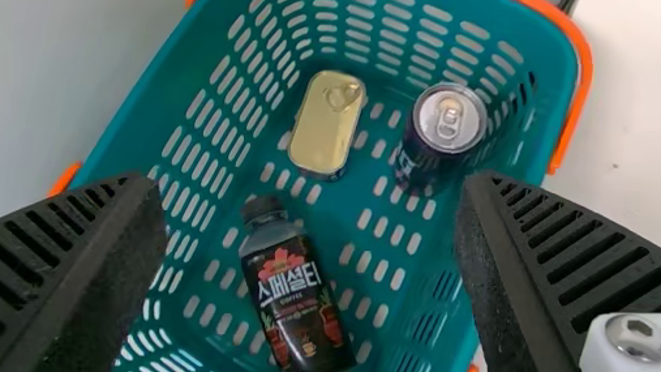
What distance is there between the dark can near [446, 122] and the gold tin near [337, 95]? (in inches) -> Approx. 5.9 in
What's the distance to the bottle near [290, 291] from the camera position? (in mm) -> Approx. 416 mm
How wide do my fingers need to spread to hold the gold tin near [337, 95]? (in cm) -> Approx. 5.6 cm
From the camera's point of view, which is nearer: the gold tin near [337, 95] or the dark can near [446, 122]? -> The dark can
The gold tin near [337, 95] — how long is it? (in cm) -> Approx. 10.6 cm
